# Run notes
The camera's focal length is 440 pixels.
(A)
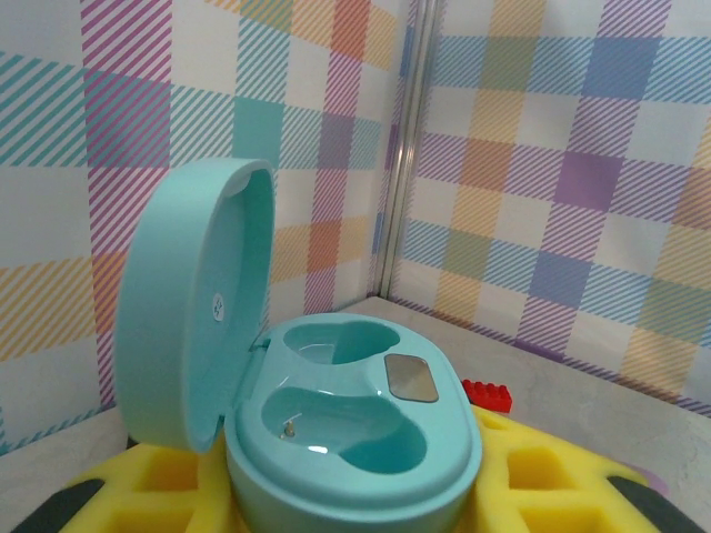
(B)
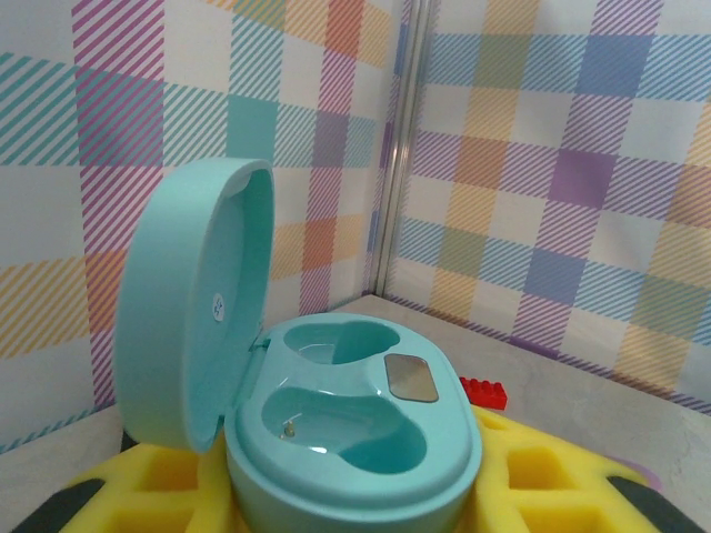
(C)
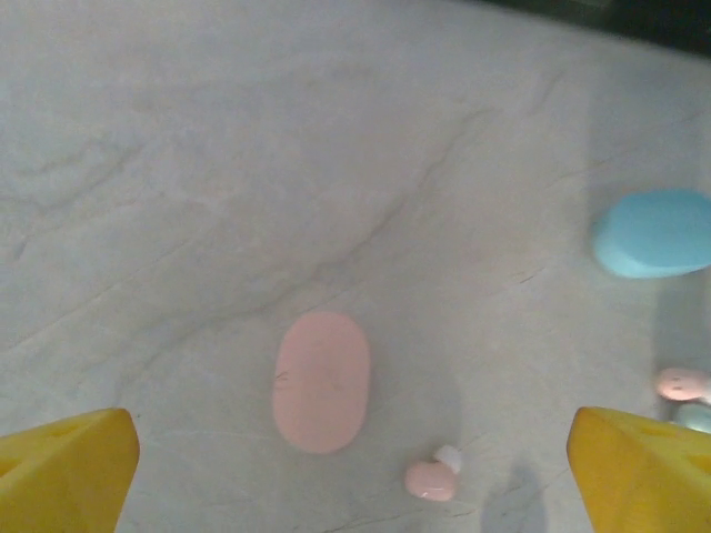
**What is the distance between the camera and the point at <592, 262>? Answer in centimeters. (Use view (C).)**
22.7 centimetres

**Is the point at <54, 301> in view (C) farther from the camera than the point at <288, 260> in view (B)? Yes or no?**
no

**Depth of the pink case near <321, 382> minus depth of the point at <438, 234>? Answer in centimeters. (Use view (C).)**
-4.8 centimetres

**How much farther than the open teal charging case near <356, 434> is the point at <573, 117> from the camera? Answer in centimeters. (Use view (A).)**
65.2 centimetres

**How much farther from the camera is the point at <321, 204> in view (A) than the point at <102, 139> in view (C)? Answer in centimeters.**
47.6 centimetres

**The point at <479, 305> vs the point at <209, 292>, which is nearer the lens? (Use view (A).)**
the point at <209, 292>

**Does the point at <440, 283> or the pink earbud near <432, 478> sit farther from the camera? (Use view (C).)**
the point at <440, 283>

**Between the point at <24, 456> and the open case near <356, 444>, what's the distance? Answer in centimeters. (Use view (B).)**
46.3 centimetres

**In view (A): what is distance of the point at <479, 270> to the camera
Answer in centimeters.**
85.8 centimetres

